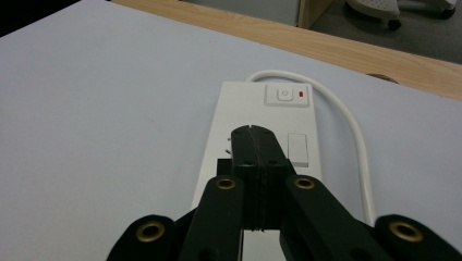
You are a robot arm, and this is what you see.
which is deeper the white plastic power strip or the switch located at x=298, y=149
the white plastic power strip

